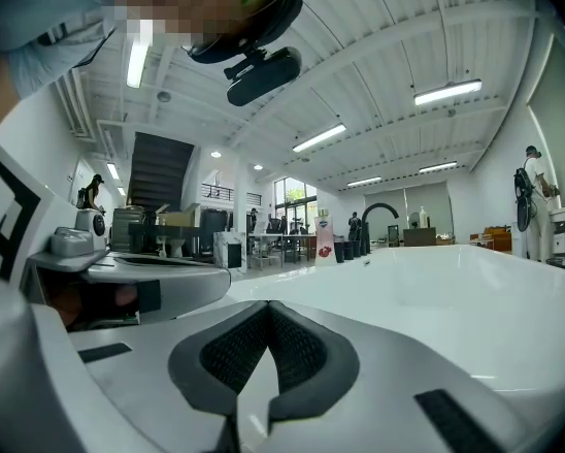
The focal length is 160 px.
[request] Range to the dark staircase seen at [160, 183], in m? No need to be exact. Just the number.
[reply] 3.2
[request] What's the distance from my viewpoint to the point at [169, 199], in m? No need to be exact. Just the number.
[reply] 3.7
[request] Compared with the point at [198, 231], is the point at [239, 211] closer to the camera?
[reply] No.
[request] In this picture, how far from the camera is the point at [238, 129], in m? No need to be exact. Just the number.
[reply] 2.8
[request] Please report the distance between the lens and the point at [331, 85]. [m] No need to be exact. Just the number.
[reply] 1.8
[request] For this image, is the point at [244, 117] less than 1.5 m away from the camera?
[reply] No.
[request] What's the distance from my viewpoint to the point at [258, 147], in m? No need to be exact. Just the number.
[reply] 3.5
